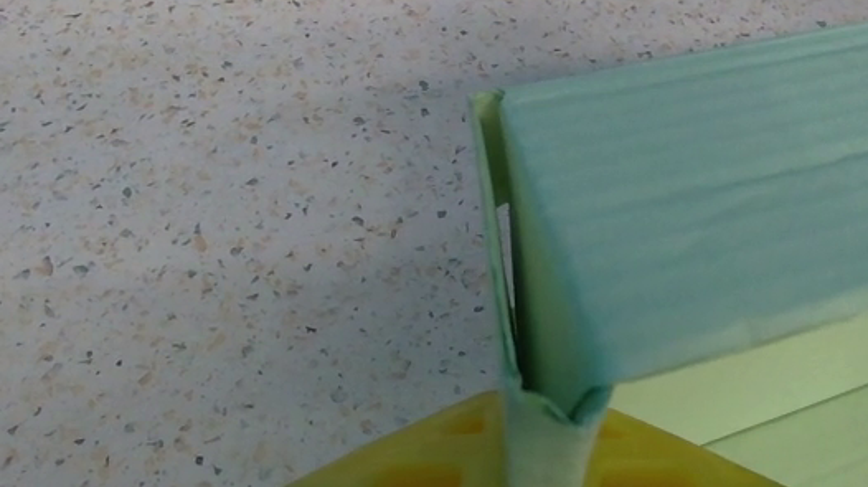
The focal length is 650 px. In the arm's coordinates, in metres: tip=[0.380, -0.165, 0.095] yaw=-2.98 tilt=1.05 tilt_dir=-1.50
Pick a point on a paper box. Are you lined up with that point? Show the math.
Paper box: pixel (778, 213)
Going straight down, the gripper lands at: (536, 431)
Offset right in the image ~ 0.015 m
Offset up in the image ~ 0.010 m
Image right, in the arm's axes = (cos(yaw), sin(yaw)) = (cos(-2.98), sin(-2.98)) = (-0.987, -0.161)
Image up, in the arm's axes = (-sin(yaw), cos(yaw)) = (0.161, -0.987)
Move = offset right * image right + offset up * image up = 0.015 * (-0.987, -0.161) + 0.010 * (0.161, -0.987) = (-0.013, -0.012) m
New position = tip + move = (0.380, -0.165) + (-0.013, -0.012) = (0.367, -0.177) m
Distance to move = sqrt((-0.013)**2 + (-0.012)**2) = 0.018 m
Lined up (within 0.02 m)? 0.018 < 0.02, so yes
